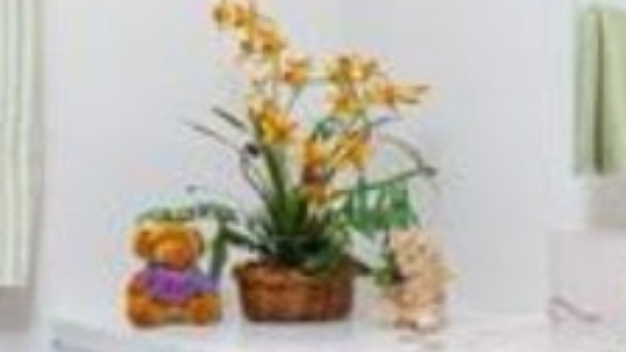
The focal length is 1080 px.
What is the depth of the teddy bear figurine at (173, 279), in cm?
164.6
